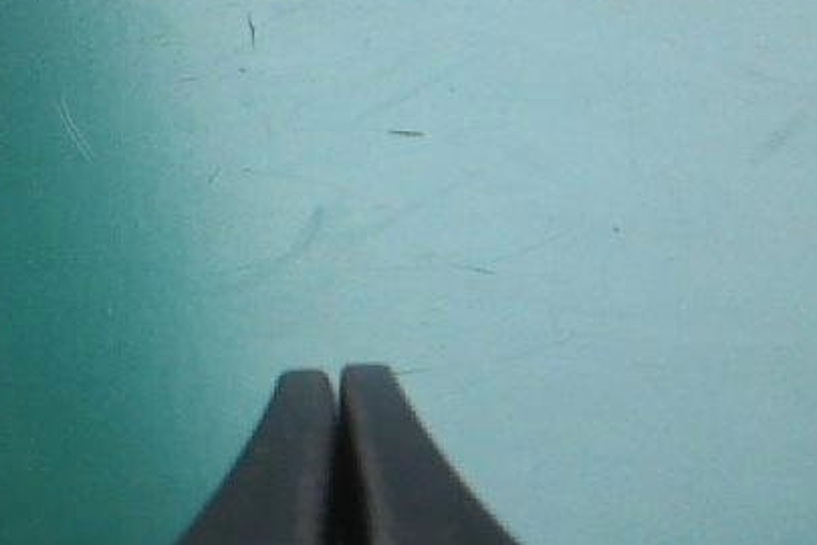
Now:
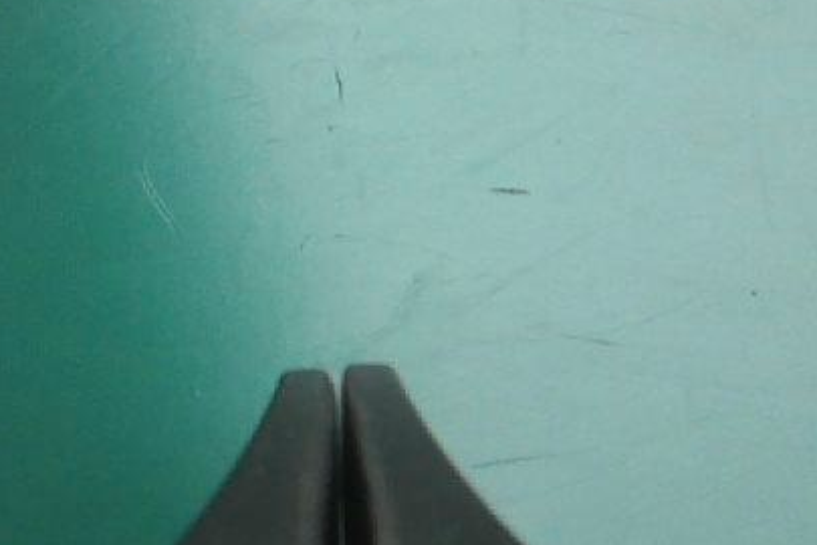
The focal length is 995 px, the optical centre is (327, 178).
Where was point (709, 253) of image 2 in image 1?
[580, 194]
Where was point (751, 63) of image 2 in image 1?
[627, 24]
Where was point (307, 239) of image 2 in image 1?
[217, 172]
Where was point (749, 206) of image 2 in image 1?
[618, 153]
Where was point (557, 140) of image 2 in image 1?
[451, 88]
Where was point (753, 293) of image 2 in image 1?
[616, 230]
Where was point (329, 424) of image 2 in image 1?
on the gripper
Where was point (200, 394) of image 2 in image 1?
[113, 313]
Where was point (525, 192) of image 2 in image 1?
[420, 135]
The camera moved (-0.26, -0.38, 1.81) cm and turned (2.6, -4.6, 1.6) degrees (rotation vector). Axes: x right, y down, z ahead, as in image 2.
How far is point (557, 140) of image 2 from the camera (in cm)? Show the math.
Match in image 1: (451, 88)
Lens distortion: small
With the camera's turn undone = (451, 88) rotated by (-2.6, 4.6, -1.6) degrees = (531, 128)
Parallax in x = 531 - 557 = -26 px
Pixels from centre = 531 - 327 = 204 px
Depth = (focal length * move right - pixels from centre * move ahead) / parallax = (995 * (-0.26) - 204 * 1.81) / (-26) = (-258.7 - 369.24) / (-26) = -627.94 / (-26) = 24.2 cm
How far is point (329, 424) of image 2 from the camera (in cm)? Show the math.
Match in image 1: it moves with the camera, so can't triangulate
Estimated depth ~ 10.0 cm
